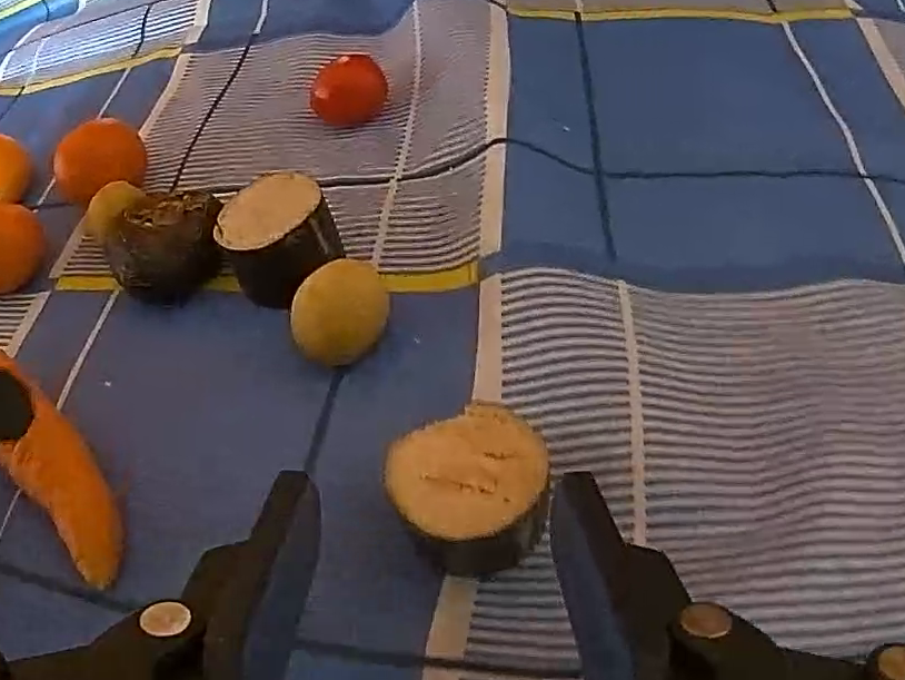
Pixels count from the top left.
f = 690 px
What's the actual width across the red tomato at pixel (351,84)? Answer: 2.9 cm.
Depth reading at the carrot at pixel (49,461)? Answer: 15.9 cm.
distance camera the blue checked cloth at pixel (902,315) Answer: 16.0 cm.
